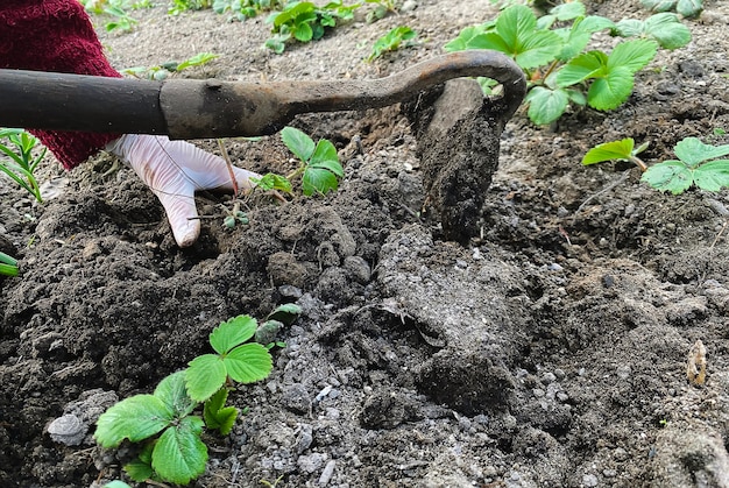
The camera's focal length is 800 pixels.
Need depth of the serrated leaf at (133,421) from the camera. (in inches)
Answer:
22
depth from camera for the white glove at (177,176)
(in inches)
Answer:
30
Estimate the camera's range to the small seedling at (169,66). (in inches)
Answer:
42
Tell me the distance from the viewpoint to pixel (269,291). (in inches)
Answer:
26
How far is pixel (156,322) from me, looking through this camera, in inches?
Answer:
25
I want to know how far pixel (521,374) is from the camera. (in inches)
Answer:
24
